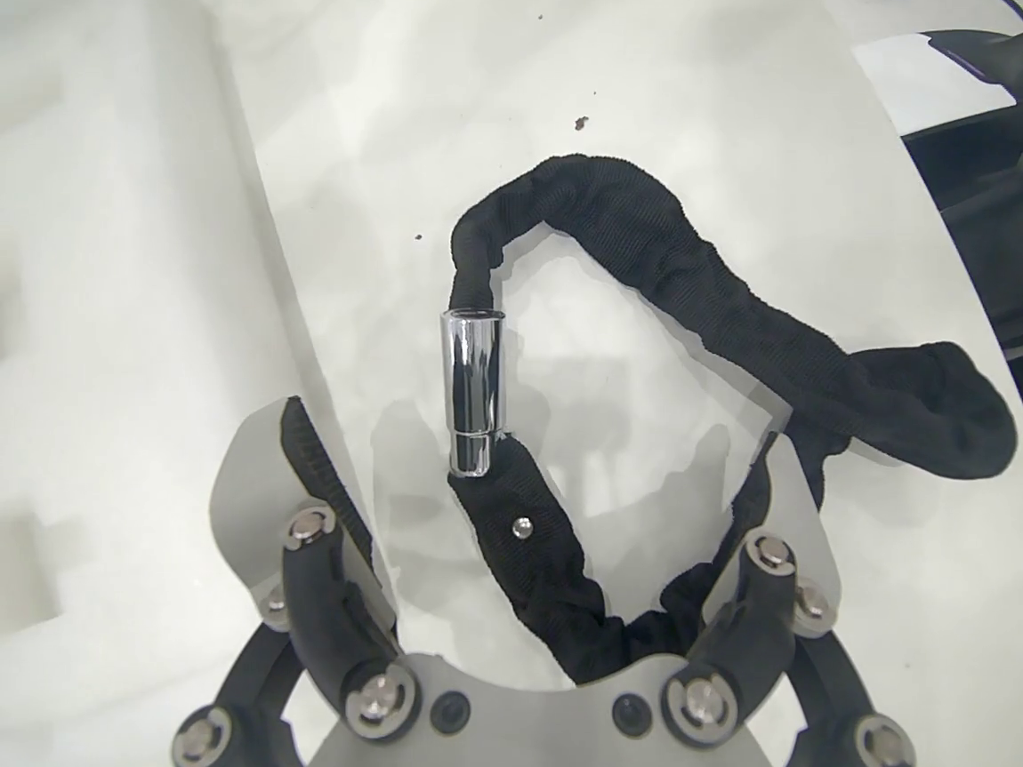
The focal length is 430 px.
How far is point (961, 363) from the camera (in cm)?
13.3
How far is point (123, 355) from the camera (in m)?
0.13
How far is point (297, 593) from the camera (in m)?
0.07
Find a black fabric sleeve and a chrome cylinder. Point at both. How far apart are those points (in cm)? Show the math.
Black fabric sleeve: at (713, 308), depth ≈ 14.0 cm
Chrome cylinder: at (473, 397), depth ≈ 12.3 cm
Gap across the image ≈ 8.2 cm
Depth gap = 14.0 - 12.3 = 1.7 cm
Total distance = √(gap across the image² + depth gap²) = √(8.2² + 1.7²) = 8.4 cm
